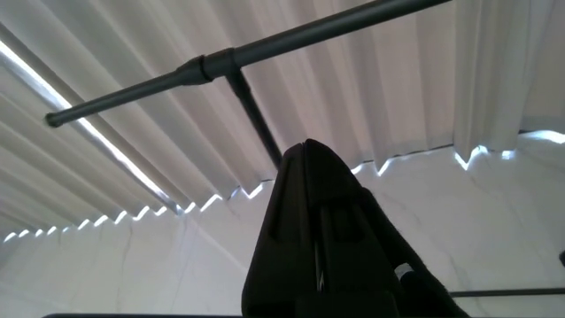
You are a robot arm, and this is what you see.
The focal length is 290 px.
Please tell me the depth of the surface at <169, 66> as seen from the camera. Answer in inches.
43.1 inches from the camera.
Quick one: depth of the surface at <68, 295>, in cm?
I'd say 170.1 centimeters.
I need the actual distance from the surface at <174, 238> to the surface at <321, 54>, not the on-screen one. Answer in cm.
132.4 centimeters or so.
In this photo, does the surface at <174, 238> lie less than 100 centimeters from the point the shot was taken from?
no
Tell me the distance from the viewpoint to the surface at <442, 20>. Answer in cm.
Looks like 94.6 centimeters.
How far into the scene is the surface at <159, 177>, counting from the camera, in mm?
1632 millimeters from the camera.
